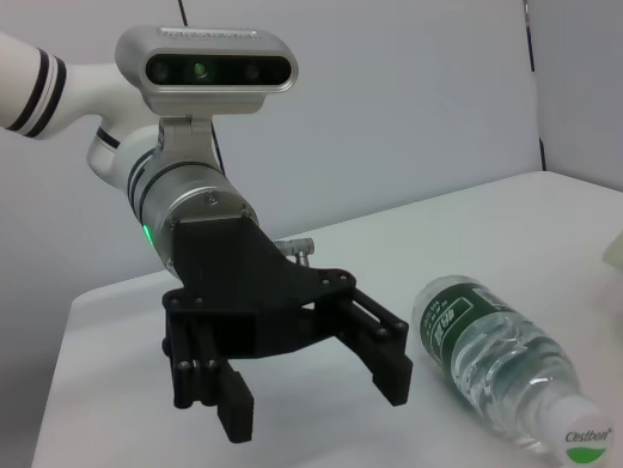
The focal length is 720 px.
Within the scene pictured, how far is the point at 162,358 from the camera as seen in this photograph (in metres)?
0.607

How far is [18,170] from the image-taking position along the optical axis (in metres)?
0.778

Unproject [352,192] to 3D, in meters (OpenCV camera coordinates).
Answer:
(0.049, -0.051, 0.875)

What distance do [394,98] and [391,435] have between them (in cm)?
51.0

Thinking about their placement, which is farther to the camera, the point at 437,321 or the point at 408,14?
the point at 408,14

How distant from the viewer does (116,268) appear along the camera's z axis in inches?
32.71

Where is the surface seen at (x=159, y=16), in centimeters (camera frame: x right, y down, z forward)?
(-16.1, -23.1, 77.0)

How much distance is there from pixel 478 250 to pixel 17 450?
1.900 ft

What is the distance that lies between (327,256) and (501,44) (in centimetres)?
34.6

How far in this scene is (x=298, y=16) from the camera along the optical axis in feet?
2.636

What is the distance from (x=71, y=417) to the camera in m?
0.539

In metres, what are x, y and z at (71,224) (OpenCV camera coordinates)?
(-0.265, -0.011, 0.805)

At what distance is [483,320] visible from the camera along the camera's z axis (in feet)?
1.393

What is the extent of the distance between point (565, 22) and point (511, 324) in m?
0.510

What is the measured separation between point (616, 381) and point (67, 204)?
1.934ft

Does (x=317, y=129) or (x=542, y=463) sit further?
(x=317, y=129)

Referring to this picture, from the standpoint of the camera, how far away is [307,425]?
0.461 m

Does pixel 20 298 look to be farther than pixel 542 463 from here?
Yes

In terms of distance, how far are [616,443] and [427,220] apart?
45.3 cm

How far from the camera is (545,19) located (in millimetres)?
836

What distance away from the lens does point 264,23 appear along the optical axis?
2.615 ft
